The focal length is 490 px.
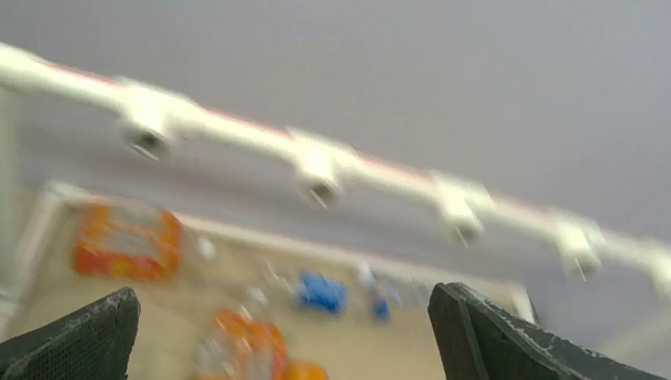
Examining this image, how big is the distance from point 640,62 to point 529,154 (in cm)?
18.4

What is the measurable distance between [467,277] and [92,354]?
37.21 inches

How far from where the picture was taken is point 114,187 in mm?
755

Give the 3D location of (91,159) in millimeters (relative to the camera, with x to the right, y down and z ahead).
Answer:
(-360, -44, 713)

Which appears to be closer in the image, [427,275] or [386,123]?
[386,123]

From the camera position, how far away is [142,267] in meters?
0.678

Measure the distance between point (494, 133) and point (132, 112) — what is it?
51.9cm

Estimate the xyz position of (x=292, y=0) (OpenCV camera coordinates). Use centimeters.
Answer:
(-5.0, -21.5, 56.4)

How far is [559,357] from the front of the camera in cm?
8.9

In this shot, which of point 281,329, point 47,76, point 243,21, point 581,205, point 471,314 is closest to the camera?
point 471,314

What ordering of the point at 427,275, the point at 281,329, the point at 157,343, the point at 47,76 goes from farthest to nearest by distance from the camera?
the point at 427,275 → the point at 281,329 → the point at 157,343 → the point at 47,76

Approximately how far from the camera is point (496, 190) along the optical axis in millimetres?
810

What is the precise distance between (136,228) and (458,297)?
650mm

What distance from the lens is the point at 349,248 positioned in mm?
896

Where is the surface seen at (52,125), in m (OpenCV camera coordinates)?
(-0.391, -0.089, 0.666)

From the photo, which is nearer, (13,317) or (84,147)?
(13,317)

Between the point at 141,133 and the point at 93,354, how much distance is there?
0.303 m

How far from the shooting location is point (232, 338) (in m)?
0.662

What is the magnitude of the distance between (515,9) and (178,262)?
554mm

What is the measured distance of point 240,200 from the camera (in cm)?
79.6

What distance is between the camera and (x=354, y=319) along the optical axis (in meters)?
0.818

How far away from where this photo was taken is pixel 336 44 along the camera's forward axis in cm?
60.6

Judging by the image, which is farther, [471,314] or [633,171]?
[633,171]
